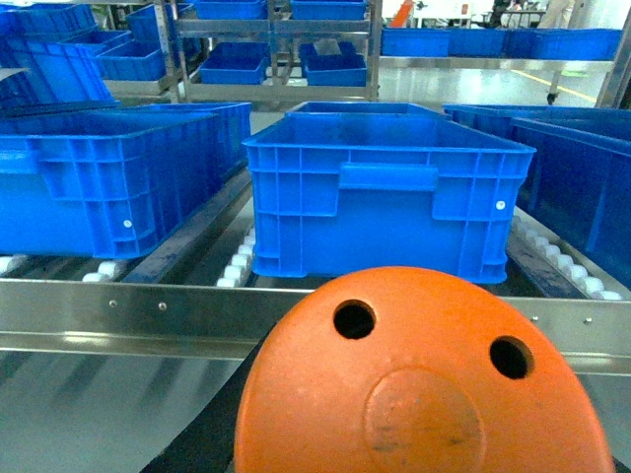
Pixel 446,167 to pixel 419,172, how far in mm? 33 millimeters
For this photo, is pixel 606,183 or the orange cap located at 424,383 closer to the camera? the orange cap located at 424,383
What distance separates pixel 365,429 from the camera in mm? 66 millimeters
Distance, the orange cap located at 424,383 to pixel 533,264 in mm? 498 millimeters
hey which is further back, pixel 446,167 or pixel 52,68 pixel 52,68
Is pixel 381,379 or pixel 533,264 the nearer one? pixel 381,379
What is the distance between the camera and pixel 419,172 in mm? 415 millimeters
how far is pixel 365,429 from pixel 381,379 in real life
Measure in mm. 9 millimeters
